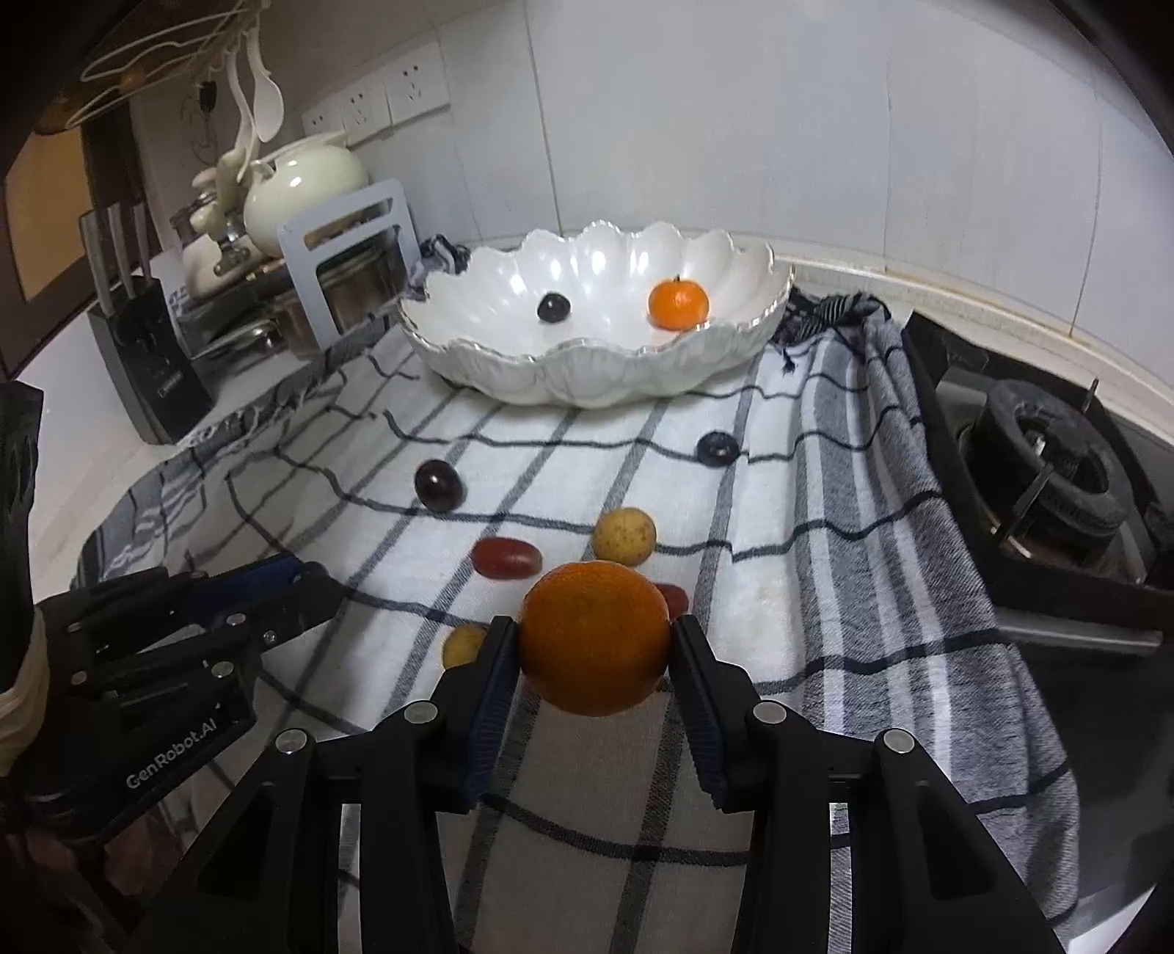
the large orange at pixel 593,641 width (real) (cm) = 3.7
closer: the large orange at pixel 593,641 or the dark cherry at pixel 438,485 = large orange
